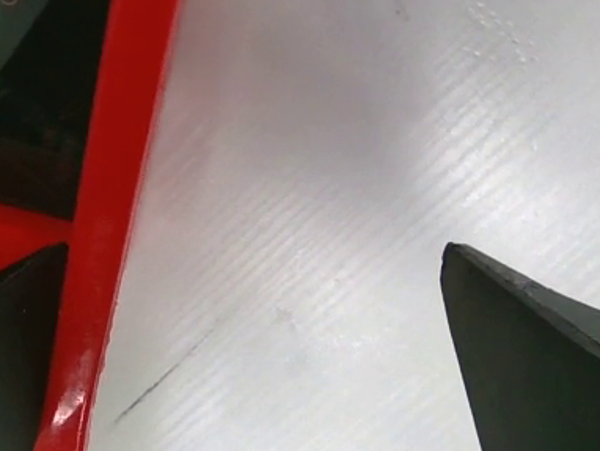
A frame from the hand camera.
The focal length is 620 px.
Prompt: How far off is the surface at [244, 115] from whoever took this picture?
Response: 0.182 m

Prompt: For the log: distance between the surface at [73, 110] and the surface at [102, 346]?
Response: 0.084 m

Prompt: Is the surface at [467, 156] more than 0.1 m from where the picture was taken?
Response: Yes

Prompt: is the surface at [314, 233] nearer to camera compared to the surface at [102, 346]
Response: No

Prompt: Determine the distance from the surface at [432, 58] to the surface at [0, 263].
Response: 0.137 m

